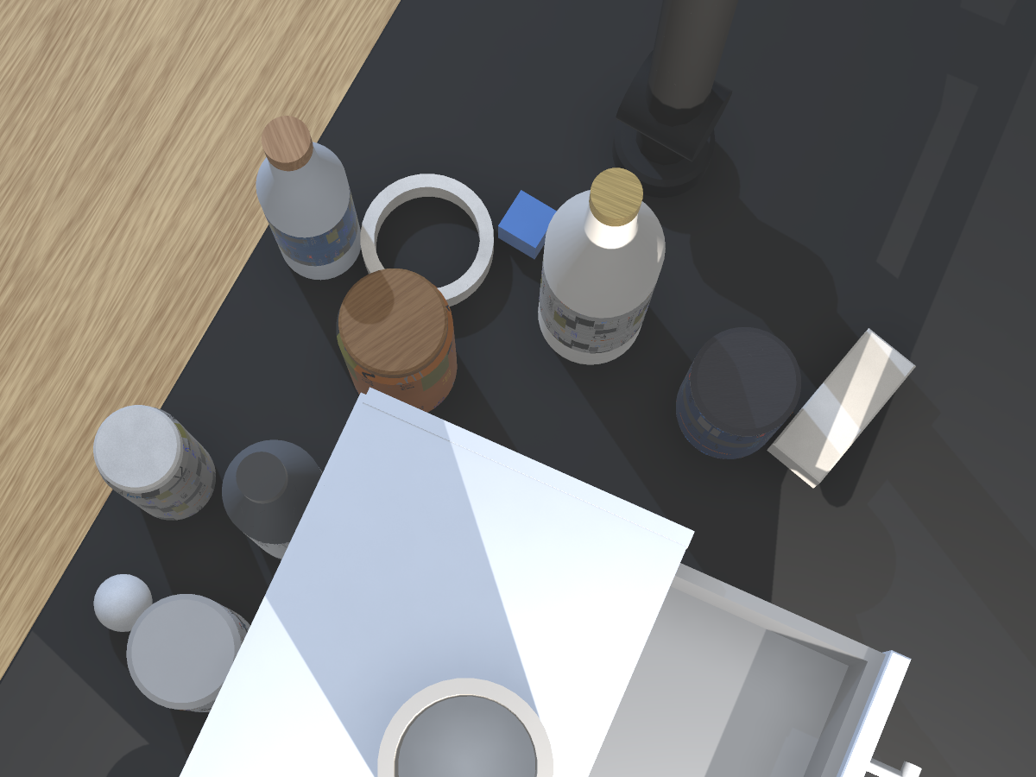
1. Is the ball located at (122, 602) or is the point at (29, 339) the farther one from the camera?
Comparing how far the ball located at (122, 602) and the point at (29, 339) are from the camera, the farther is the point at (29, 339).
2. Is the point at (111, 258) or is the block located at (841, 408) the farther one from the camera?
Comparing how far the point at (111, 258) and the block located at (841, 408) are from the camera, the farther is the point at (111, 258).
3. What's the camera depth reading for the jar located at (154, 462)?
Looking through the camera, the jar located at (154, 462) is about 1.19m away.
4. what is distance of the point at (262, 576) to the camera
The distance between the lens and the point at (262, 576) is 1.32m.
5. Looking at this photo, what's the depth of the point at (452, 286)?
From where the picture was taken, the point at (452, 286) is about 1.33m away.
6. What's the distance to the point at (846, 170) from the camera position?
The point at (846, 170) has a depth from the camera of 1.38m.
